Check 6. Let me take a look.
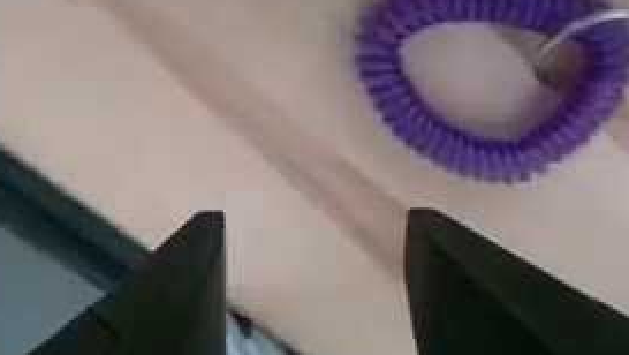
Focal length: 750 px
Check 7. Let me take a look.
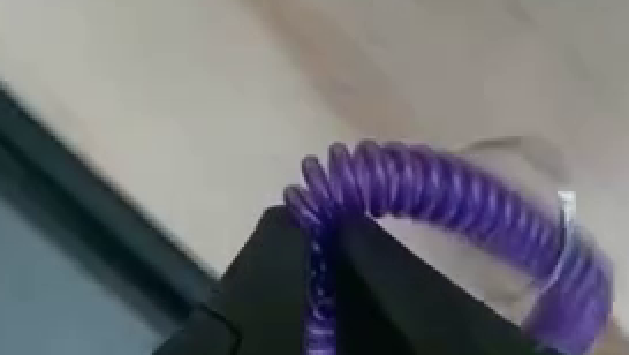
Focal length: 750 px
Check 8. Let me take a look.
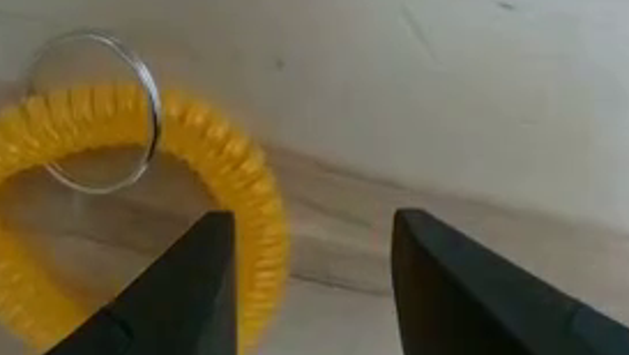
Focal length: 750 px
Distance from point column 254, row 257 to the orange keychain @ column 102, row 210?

Roughly 2.5 centimetres.

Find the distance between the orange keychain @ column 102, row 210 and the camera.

11.8 centimetres, roughly.

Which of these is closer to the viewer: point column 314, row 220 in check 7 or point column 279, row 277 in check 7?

Pretty sure it's point column 279, row 277 in check 7.

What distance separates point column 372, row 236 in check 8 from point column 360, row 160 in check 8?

approx 1.3 centimetres

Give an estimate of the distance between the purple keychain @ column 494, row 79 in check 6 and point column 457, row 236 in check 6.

Best guess: 6.6 centimetres.

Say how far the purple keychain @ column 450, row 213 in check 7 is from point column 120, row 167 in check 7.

Estimated: 6.0 centimetres.

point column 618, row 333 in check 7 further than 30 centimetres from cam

no

